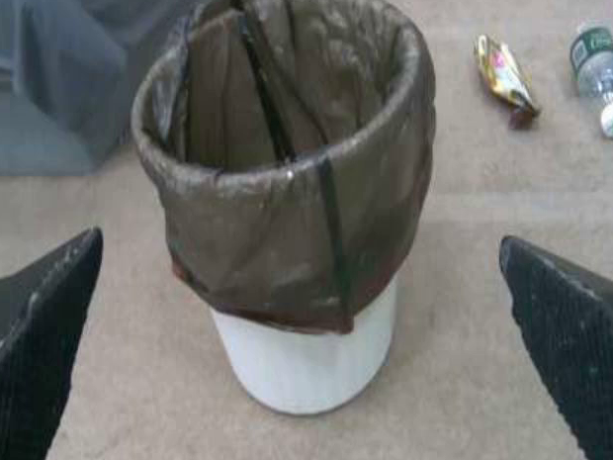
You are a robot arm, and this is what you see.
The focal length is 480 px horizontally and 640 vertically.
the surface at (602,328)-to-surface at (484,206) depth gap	58.8 centimeters
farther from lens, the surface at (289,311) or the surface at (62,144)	the surface at (62,144)
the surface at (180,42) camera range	48.7 centimeters
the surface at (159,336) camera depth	61.0 centimeters
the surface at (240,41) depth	52.6 centimeters
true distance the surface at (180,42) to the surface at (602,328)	46.4 centimeters
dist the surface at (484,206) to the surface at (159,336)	45.0 centimeters
